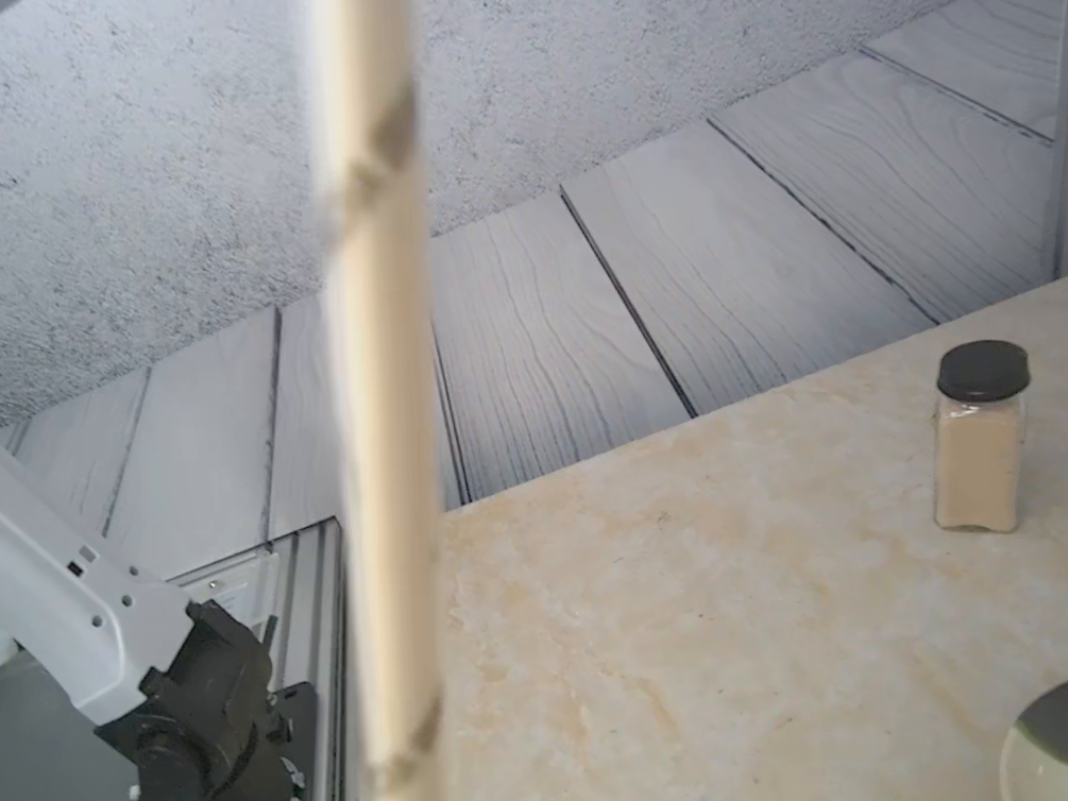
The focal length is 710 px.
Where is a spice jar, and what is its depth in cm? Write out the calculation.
Position in the image: (981, 380)
Endpoints: (974, 527), (985, 340)
Apparent size = √((985 - 974)² + (527 - 340)²) = 187 px
True size ≈ 10.8 cm
Distance = focal length × true size / apparent size = 710 × 10.8 / 187 = 41.0 cm
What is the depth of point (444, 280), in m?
0.608
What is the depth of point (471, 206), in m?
0.581
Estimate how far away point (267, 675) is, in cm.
41.6
